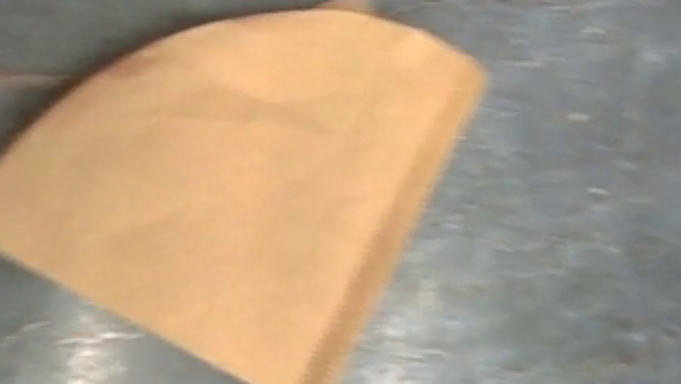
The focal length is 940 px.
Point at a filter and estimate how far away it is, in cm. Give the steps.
Location: (239, 196)
Opposite edges: (133, 322), (297, 9)
Span in pixels = sqrt((297 - 133)^2 + (322 - 9)^2) = 353 px
Physical span ≈ 9.5 cm
Depth = focal length * physical span / span in pixels = 940 * 9.5 / 353 = 25.3 cm
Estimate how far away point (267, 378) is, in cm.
27.1
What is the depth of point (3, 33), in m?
0.23
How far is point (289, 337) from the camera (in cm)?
27.1
